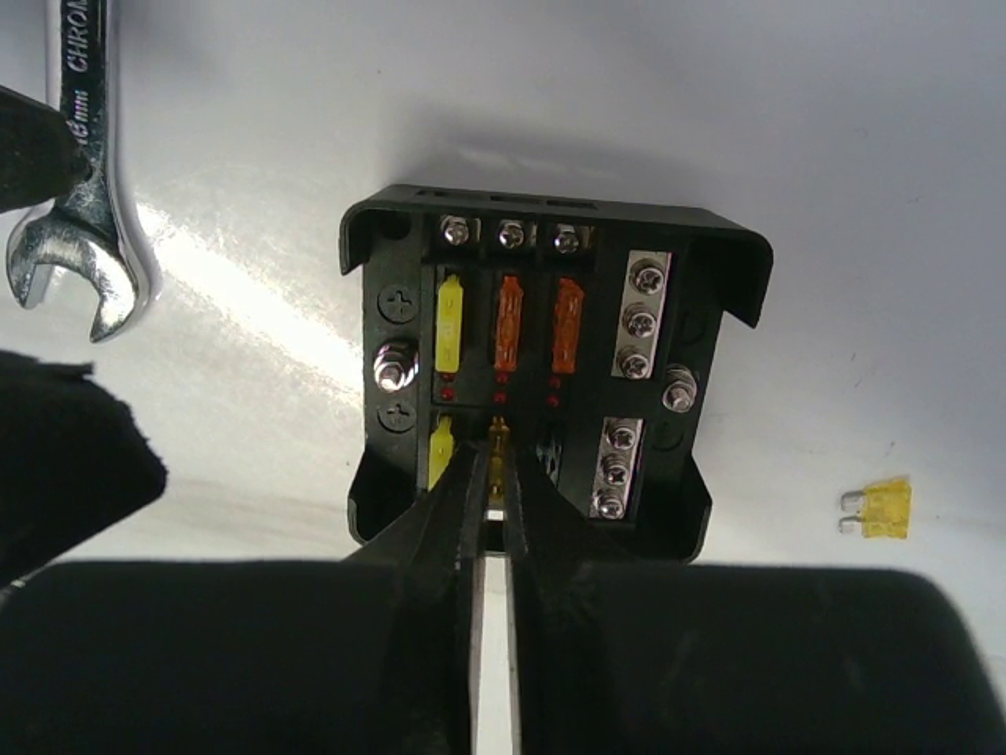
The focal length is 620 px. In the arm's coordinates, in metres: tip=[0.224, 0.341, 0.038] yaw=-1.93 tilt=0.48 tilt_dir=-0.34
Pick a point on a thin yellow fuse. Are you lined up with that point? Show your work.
Thin yellow fuse: pixel (448, 294)
Going straight down, the gripper lands at: (484, 456)
Gap right in the image ≈ -0.006 m
Gap up in the image ≈ 0.041 m
Image right, in the arm's axes = (cos(yaw), sin(yaw)) = (cos(-1.93), sin(-1.93)) = (-0.352, -0.936)
Image up, in the arm's axes = (-sin(yaw), cos(yaw)) = (0.936, -0.352)
Move = gap right * image right + gap up * image up = -0.006 * (-0.352, -0.936) + 0.041 * (0.936, -0.352) = (0.040, -0.009) m
Goal = tip + move = (0.224, 0.341) + (0.040, -0.009) = (0.264, 0.332) m
Length of the move = sqrt(0.040^2 + (-0.009)^2) = 0.041 m
Lined up (within 0.02 m)? 0.041 >= 0.02, so no
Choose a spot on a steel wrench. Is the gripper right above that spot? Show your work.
Steel wrench: pixel (74, 235)
Going straight down, the gripper lands at: (484, 456)
Gap right in the image ≈ -0.100 m
Gap up in the image ≈ 0.050 m
Image right, in the arm's axes = (cos(yaw), sin(yaw)) = (cos(-1.93), sin(-1.93)) = (-0.352, -0.936)
Image up, in the arm's axes = (-sin(yaw), cos(yaw)) = (0.936, -0.352)
Move = gap right * image right + gap up * image up = -0.100 * (-0.352, -0.936) + 0.050 * (0.936, -0.352) = (0.082, 0.076) m
Goal = tip + move = (0.224, 0.341) + (0.082, 0.076) = (0.306, 0.417) m
Length of the move = sqrt(0.082^2 + 0.076^2) = 0.112 m
Lined up (within 0.02 m)? 0.112 >= 0.02, so no
